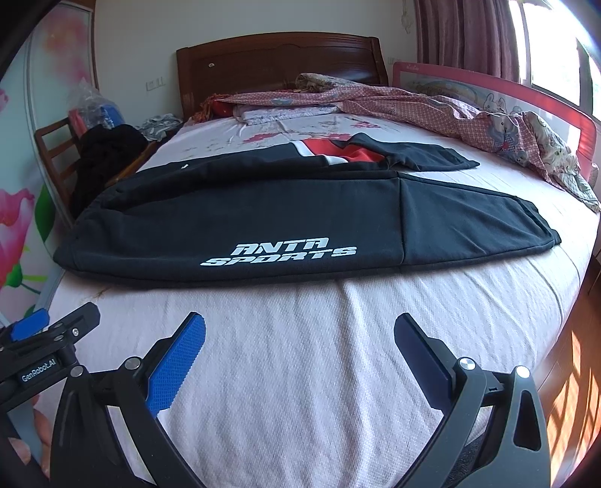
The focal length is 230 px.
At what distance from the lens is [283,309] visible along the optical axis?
17.8cm

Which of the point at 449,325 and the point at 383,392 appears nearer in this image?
the point at 383,392

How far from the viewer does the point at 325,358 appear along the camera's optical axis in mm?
145

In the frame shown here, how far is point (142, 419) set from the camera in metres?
0.038

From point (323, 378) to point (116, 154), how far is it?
111.8 centimetres

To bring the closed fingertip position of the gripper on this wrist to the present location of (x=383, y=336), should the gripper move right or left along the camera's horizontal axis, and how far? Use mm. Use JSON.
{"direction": "right", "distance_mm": 60}

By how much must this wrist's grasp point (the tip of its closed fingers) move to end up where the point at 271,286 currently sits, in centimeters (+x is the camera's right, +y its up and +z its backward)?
(-2.6, 0.6, -6.7)

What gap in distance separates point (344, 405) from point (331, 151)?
1.414ft

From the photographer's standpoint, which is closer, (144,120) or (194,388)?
(194,388)

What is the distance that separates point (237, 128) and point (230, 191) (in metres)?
0.634

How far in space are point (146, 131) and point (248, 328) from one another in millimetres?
1711

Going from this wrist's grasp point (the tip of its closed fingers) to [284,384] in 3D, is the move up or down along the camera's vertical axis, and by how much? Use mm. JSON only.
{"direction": "down", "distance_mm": 50}

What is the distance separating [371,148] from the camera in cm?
37.2

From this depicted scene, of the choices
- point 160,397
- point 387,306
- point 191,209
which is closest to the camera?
point 160,397

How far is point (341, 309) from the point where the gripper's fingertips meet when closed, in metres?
0.056

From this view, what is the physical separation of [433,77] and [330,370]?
1.958 metres

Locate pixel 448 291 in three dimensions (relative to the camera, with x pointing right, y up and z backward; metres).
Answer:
(0.135, -0.037, -0.179)

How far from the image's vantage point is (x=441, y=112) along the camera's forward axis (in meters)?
0.605

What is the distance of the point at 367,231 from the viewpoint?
0.236m

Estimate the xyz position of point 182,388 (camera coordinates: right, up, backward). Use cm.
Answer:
(-8.1, -9.5, -12.4)

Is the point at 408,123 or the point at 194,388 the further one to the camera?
the point at 408,123

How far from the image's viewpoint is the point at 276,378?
135 mm

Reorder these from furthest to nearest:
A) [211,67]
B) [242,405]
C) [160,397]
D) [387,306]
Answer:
[211,67] → [387,306] → [242,405] → [160,397]

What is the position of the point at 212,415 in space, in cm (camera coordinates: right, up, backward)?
(-5.5, -10.5, -11.2)

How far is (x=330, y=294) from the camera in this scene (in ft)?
0.611

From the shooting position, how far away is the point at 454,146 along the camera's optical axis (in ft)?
1.719

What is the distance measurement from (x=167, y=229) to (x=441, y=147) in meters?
0.617
